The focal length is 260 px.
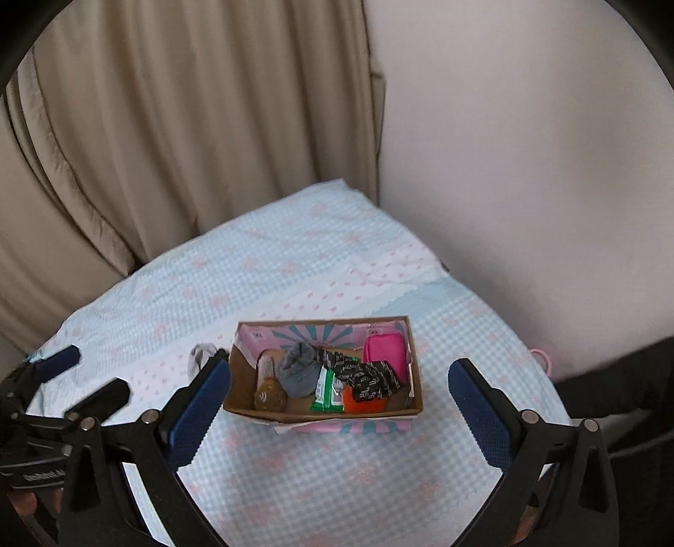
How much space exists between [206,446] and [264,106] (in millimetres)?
940

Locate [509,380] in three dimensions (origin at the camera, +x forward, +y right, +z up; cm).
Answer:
(41.6, 35.1, -19.4)

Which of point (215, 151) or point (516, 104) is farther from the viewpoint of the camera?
point (215, 151)

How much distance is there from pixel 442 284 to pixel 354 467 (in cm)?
44.9

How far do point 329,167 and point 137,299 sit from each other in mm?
846

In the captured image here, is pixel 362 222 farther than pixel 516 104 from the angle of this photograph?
Yes

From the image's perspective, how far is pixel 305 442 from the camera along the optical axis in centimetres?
40.0

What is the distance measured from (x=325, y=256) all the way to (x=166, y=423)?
25.15 inches

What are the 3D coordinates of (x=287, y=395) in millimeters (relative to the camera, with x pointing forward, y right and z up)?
(447, -94, -205)

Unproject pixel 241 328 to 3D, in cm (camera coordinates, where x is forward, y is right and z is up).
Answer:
(46.3, -18.2, -8.1)

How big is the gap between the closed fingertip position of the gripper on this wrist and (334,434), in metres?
0.36

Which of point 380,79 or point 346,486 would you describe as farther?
point 380,79

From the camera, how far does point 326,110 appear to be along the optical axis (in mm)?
755

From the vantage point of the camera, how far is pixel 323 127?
0.81m

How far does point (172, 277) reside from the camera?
66.9 centimetres

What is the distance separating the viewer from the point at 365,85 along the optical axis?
2.162 feet

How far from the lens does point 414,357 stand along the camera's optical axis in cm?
38.5

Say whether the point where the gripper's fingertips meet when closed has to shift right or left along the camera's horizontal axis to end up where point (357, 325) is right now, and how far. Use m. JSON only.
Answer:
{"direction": "right", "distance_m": 0.034}

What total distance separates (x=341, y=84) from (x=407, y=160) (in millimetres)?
366

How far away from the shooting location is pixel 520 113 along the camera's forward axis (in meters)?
0.34

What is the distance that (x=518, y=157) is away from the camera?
1.361 ft

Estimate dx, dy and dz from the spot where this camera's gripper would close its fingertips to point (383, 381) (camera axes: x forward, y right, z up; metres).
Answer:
(0.265, 0.074, -0.119)

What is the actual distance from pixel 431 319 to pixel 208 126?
841 mm

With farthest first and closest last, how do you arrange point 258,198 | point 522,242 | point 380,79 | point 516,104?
1. point 258,198
2. point 380,79
3. point 522,242
4. point 516,104

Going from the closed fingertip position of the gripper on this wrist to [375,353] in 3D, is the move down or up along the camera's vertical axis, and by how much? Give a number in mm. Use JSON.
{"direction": "down", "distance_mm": 81}

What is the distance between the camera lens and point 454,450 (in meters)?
0.35

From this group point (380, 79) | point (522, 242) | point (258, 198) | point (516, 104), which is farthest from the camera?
point (258, 198)
